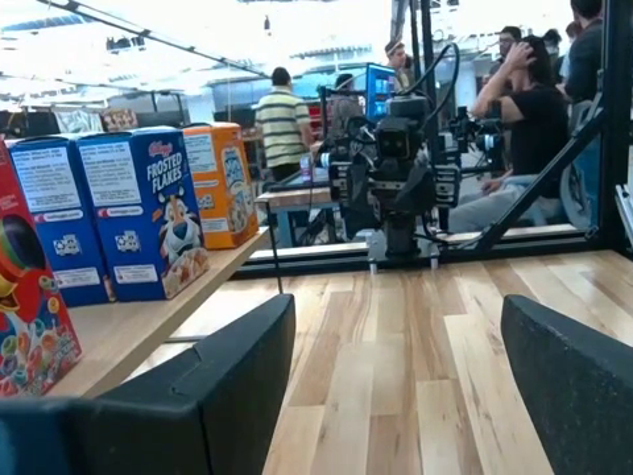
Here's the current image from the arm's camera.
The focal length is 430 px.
### Set the gripper width for the blue box near <135, 164>: how wide is it? Roughly is fine. Say it as you would aloud.
eight centimetres

### Which lies at the greater depth: the red box near <9, 341> or the orange box near <211, 139>?
the orange box

### The blue box near <135, 164> — how long is it? Roughly is fine. Say it as you would aloud.
twelve centimetres

### Where along the depth axis is the blue box near <135, 164>, counting from the camera? Roughly is fine. Say it as you would aloud.
twenty-nine centimetres

